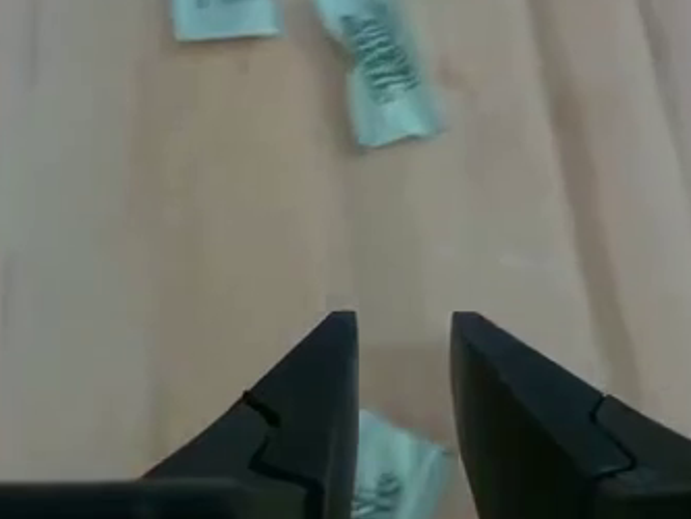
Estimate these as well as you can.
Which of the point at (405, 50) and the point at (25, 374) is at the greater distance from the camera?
the point at (405, 50)

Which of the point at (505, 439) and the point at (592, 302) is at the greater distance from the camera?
the point at (592, 302)

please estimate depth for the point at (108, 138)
about 205 mm

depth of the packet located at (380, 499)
about 187 mm

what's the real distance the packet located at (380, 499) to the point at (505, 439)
about 116 mm

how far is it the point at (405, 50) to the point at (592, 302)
about 101 mm

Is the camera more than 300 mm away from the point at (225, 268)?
nope

